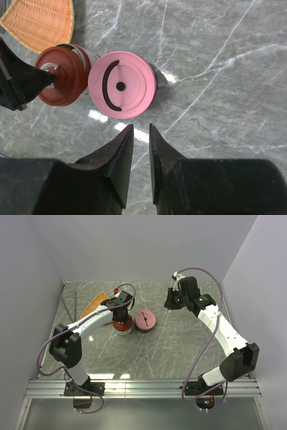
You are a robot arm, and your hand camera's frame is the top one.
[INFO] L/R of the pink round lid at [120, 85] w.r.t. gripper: left
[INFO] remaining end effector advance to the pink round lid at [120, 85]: 5.9 inches
